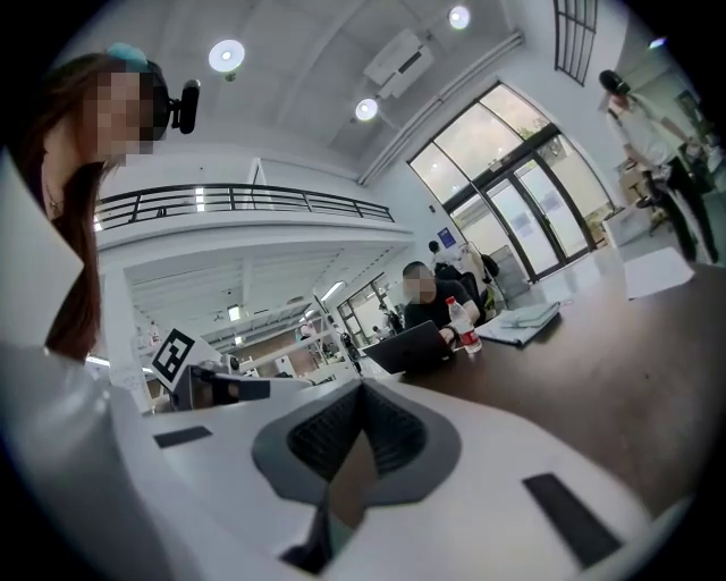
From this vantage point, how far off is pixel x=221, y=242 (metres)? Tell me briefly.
About 1.51 m.
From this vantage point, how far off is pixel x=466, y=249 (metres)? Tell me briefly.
About 2.98 m.
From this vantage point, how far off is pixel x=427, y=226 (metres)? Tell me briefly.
About 3.84 m.
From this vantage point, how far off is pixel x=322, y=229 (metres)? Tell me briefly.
About 2.42 m.
